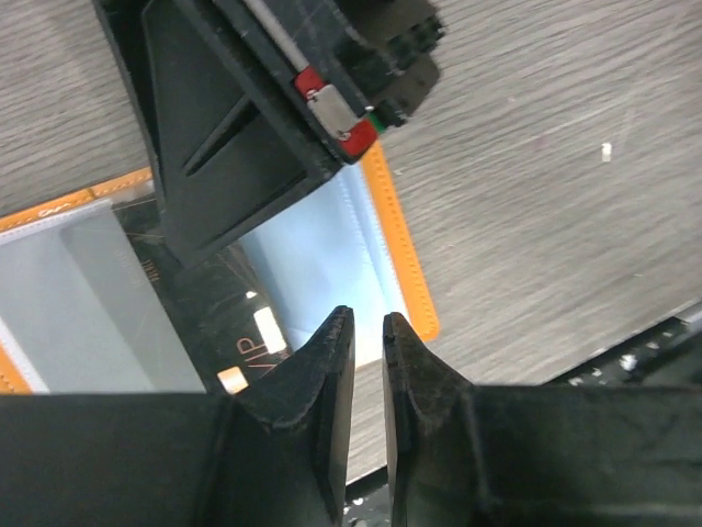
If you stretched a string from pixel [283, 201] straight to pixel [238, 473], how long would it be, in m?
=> 0.082 m
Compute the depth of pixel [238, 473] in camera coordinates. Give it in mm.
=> 41 mm
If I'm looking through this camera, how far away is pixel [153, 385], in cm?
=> 17.9 cm
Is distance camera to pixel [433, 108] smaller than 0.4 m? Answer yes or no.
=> yes
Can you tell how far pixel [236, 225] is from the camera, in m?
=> 0.134 m
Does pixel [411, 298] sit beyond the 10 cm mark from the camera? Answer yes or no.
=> yes
